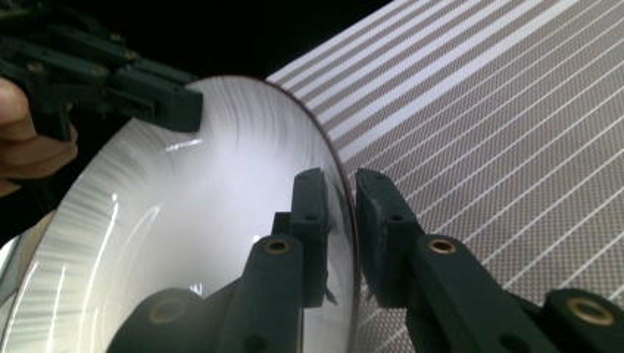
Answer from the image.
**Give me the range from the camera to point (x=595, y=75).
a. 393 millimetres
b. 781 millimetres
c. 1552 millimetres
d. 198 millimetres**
d.

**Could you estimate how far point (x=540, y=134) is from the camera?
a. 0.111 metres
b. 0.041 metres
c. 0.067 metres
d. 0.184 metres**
d.

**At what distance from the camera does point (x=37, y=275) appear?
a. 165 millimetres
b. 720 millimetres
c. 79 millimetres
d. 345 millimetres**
a.

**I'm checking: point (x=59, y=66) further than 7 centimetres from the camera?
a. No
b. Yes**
b.

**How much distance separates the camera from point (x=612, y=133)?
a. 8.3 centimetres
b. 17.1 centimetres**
b.

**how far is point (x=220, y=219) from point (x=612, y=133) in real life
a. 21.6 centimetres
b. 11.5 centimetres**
a.

